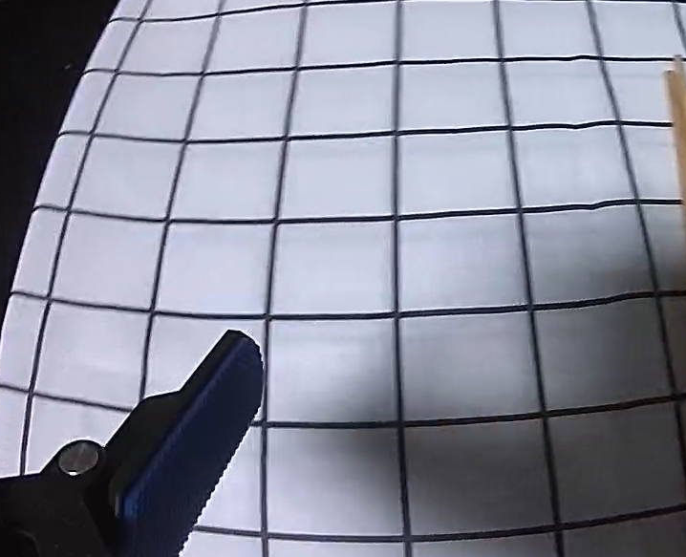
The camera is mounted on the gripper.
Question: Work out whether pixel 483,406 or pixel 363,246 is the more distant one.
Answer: Pixel 363,246.

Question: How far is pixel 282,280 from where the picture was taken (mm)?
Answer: 220 millimeters.

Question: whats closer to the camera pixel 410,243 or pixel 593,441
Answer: Pixel 593,441.

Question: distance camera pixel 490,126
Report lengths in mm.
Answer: 229 millimeters.

